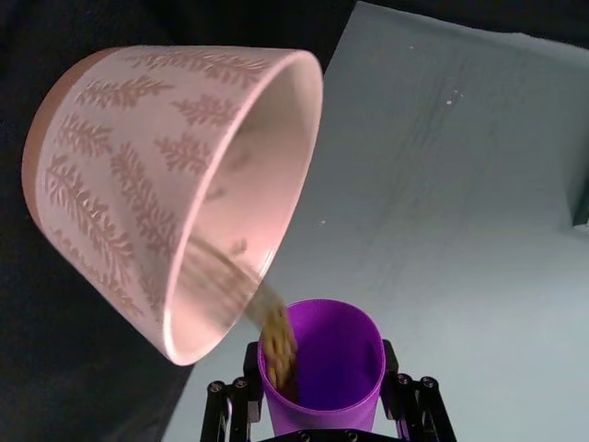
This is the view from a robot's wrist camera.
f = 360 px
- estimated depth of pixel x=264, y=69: 10.9 cm
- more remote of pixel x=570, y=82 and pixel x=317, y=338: pixel x=570, y=82
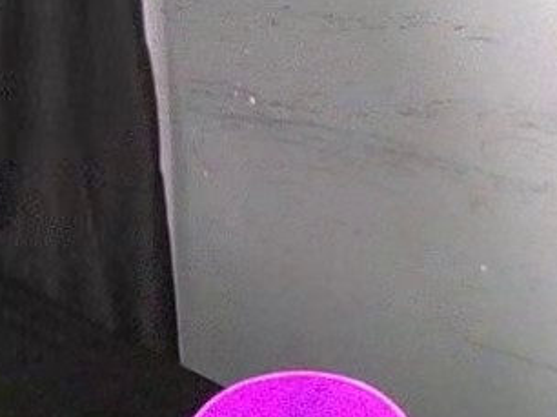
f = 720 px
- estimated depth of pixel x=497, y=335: 76.6 cm
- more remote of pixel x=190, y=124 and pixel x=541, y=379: pixel x=190, y=124
